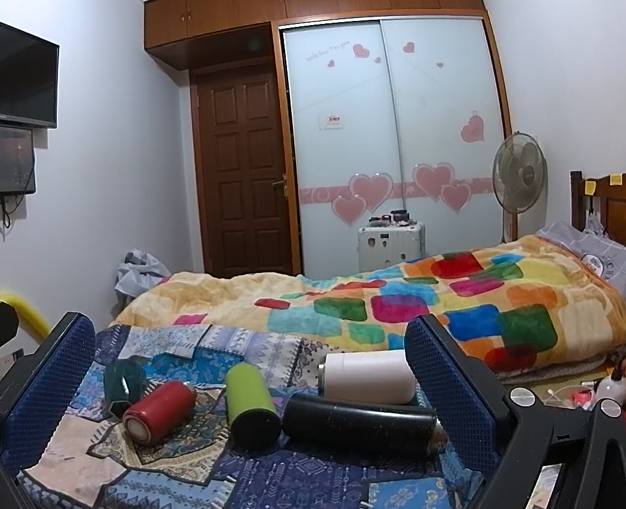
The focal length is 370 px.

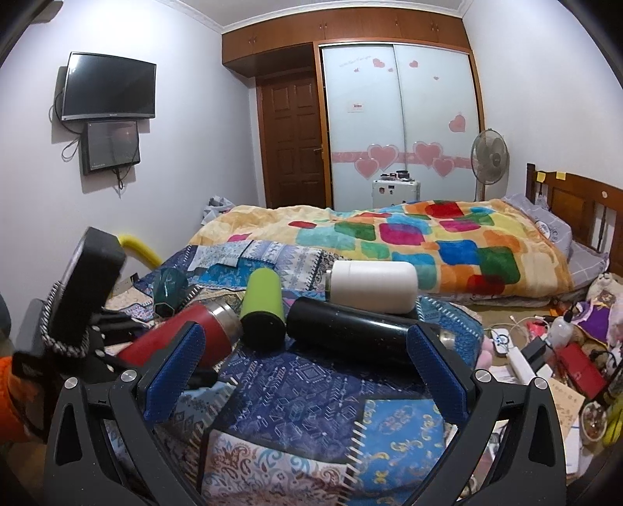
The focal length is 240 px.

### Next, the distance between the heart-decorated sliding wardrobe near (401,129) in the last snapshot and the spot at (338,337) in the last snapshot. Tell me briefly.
approx 215 cm

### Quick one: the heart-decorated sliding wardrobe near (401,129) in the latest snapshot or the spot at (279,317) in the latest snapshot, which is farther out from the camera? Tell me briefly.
The heart-decorated sliding wardrobe near (401,129) in the latest snapshot.

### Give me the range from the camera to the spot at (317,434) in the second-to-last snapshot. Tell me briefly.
About 42 cm.

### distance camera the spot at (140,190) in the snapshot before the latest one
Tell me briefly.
Roughly 231 cm from the viewpoint.

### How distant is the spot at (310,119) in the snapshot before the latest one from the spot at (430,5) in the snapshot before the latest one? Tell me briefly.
Around 123 cm.

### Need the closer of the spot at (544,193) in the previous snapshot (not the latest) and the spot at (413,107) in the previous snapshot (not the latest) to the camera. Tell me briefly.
It looks like the spot at (544,193) in the previous snapshot (not the latest) is nearer.

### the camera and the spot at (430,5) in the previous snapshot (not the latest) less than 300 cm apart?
Yes.

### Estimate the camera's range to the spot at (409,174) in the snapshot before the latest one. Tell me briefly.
About 232 cm.

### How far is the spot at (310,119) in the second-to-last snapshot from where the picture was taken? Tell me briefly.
I'd say 234 cm.

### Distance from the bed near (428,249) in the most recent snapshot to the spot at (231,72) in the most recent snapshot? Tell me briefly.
~279 cm

